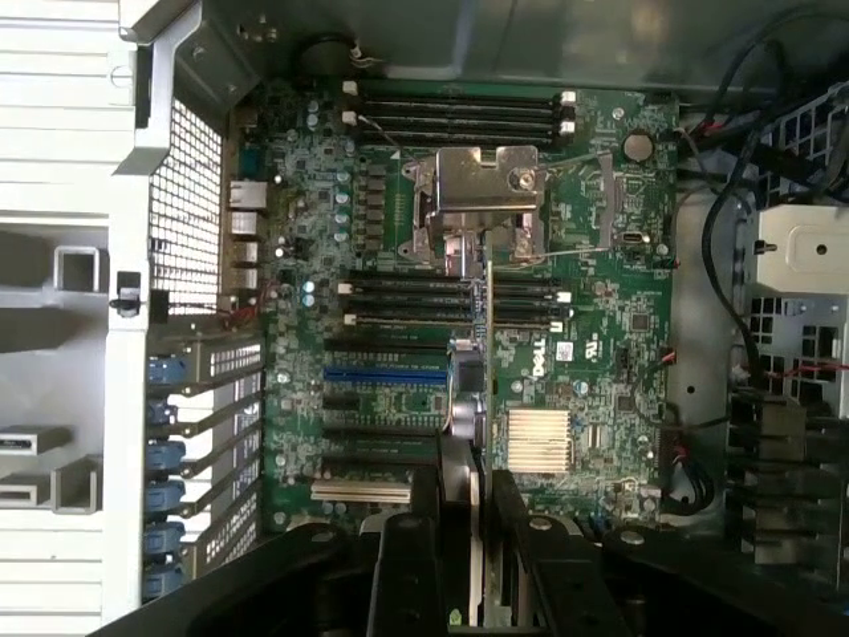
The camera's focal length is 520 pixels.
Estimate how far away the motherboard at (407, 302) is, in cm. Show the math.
Real size ≈ 28.5 cm
Endpoints: (263, 307), (670, 294)
Size in the image = sqrt((670 - 263)^2 + (307 - 294)^2) = 407 px
Distance from the camera = focal length * real size / size in the image = 520 * 28.5 / 407 = 36.4 cm
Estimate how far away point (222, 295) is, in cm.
33.0
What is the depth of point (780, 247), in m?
0.281
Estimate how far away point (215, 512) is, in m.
0.288
